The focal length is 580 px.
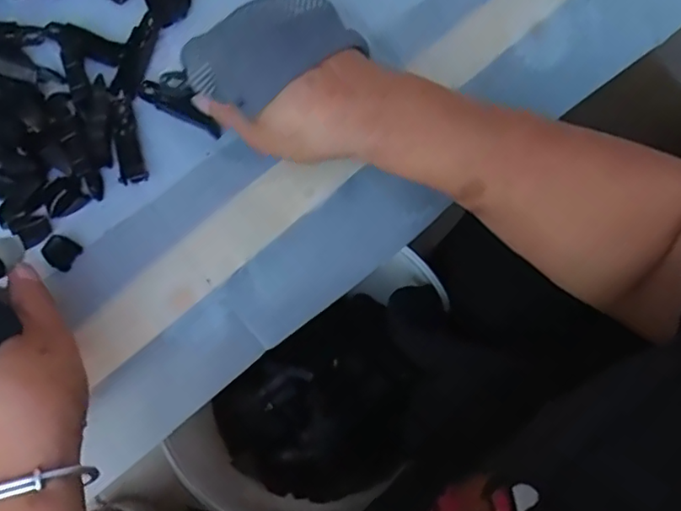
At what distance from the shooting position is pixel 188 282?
34.8cm

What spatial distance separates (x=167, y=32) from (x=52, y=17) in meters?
0.086

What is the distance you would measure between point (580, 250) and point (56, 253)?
1.020 ft

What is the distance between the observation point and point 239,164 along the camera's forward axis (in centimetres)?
36.3

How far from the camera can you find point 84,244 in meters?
0.354

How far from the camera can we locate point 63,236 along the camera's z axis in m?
0.355

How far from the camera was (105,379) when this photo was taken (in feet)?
1.085

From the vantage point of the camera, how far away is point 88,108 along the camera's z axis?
369 mm

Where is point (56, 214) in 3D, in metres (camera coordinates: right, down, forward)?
(-0.178, -0.026, 0.362)

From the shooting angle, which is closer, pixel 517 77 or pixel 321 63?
pixel 321 63

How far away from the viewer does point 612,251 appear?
322 millimetres

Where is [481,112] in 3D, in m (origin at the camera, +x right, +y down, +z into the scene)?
(0.078, -0.079, 0.317)

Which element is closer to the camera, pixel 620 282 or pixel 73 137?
pixel 620 282

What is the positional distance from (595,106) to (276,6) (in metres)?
0.479

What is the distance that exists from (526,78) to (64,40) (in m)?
0.318

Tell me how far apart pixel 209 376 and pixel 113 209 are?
0.397 feet

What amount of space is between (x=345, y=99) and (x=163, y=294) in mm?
157

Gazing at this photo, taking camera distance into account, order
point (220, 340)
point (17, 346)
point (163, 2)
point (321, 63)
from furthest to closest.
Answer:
1. point (163, 2)
2. point (220, 340)
3. point (321, 63)
4. point (17, 346)

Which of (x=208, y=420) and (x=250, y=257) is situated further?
(x=208, y=420)

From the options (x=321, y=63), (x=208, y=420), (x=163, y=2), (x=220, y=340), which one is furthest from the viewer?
(x=208, y=420)

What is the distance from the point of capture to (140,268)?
353 millimetres

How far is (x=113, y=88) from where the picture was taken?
1.265ft

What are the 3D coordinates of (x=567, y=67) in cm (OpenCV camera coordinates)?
(16.6, -13.8, 42.1)
